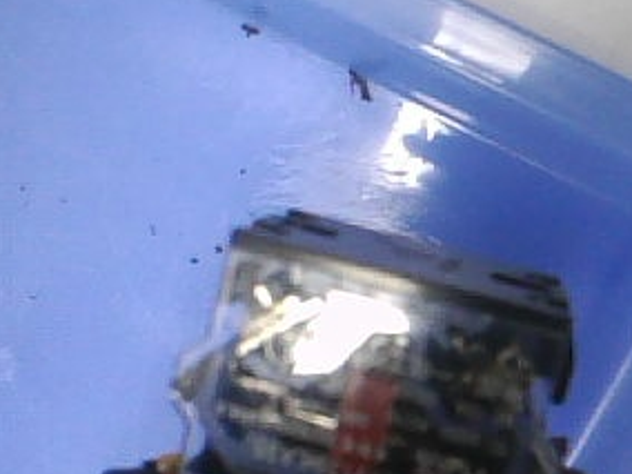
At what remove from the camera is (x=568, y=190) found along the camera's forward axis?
0.26 m

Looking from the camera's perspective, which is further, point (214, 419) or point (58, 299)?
point (58, 299)

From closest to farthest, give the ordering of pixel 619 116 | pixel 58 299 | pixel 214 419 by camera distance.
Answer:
pixel 214 419
pixel 619 116
pixel 58 299

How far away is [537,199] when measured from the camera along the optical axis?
10.13 inches

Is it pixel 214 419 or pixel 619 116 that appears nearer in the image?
pixel 214 419

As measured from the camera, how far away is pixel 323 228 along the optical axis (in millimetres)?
115

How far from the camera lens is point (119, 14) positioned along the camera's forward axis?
0.27m

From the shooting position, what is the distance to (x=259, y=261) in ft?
0.35

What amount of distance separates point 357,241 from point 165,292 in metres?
0.17

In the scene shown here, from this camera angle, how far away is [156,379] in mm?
280

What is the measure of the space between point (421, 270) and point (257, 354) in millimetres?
18

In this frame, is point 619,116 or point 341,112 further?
point 341,112

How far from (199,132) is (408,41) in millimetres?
64

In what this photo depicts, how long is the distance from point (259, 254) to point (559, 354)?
30 mm

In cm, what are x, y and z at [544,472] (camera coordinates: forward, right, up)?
(10.6, 2.2, -2.3)

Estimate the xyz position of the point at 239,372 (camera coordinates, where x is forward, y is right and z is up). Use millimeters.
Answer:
(107, -8, -13)

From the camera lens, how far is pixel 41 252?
0.922 feet

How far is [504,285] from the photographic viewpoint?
10.8cm

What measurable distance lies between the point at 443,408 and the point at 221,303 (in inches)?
0.95

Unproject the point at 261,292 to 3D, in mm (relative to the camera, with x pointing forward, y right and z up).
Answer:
(107, -5, -5)

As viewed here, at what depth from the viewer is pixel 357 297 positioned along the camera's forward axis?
10.5 cm

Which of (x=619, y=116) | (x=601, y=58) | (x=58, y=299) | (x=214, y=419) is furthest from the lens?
(x=58, y=299)

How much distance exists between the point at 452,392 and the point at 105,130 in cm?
18.7
